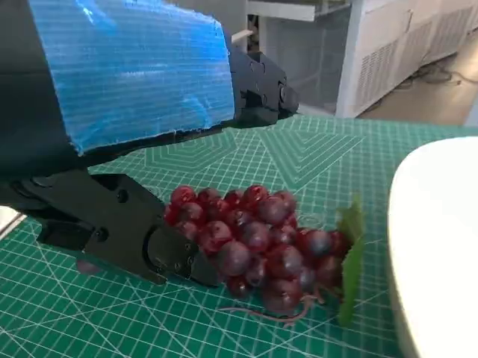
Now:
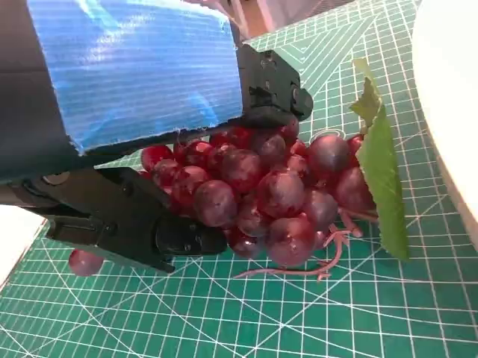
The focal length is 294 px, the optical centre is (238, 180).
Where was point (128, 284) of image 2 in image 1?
[120, 292]
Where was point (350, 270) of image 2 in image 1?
[310, 328]
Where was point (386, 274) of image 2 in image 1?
[333, 338]
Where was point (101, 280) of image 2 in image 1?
[93, 281]
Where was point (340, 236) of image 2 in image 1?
[308, 299]
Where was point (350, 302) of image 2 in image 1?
[306, 351]
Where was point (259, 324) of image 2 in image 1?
[235, 352]
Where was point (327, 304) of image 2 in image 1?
[289, 349]
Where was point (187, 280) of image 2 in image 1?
[179, 302]
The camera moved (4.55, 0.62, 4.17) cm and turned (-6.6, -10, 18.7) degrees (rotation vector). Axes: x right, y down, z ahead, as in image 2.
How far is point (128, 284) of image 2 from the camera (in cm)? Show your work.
Match in image 1: (120, 292)
Lens distortion: small
Corrected for the turn = (120, 292) rotated by (6.6, 10, -18.7) degrees = (212, 272)
Shift in x = 212 − 128 = 84 px
Pixels from centre = 212 − 238 = -26 px
Depth = (focal length × move right − pixels from centre × move ahead) / shift = (294 × 4.55 − (-26) × 4.17) / 84 = (1337.7 − (-108.42)) / 84 = 1446.12 / 84 = 17.2 cm
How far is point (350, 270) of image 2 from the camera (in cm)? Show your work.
Match in image 1: (310, 328)
Lens distortion: small
Corrected for the turn = (310, 328) rotated by (6.6, 10, -18.7) degrees = (402, 258)
Shift in x = 402 − 350 = 52 px
Pixels from centre = 402 − 238 = 164 px
Depth = (focal length × move right − pixels from centre × move ahead) / shift = (294 × 4.55 − 164 × 4.17) / 52 = (1337.7 − 683.88) / 52 = 653.82 / 52 = 12.6 cm
